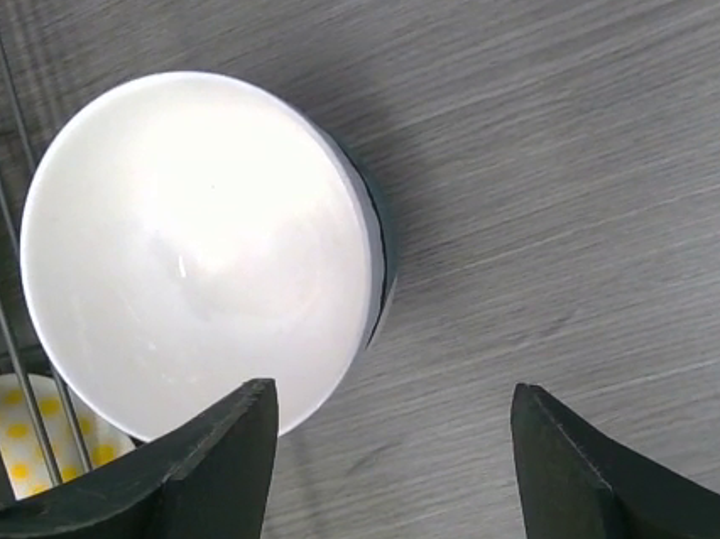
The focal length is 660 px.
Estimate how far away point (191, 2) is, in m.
0.28
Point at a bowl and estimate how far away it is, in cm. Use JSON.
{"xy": [207, 244], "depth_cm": 25.8}
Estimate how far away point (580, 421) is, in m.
0.12
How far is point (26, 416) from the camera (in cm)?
27.5
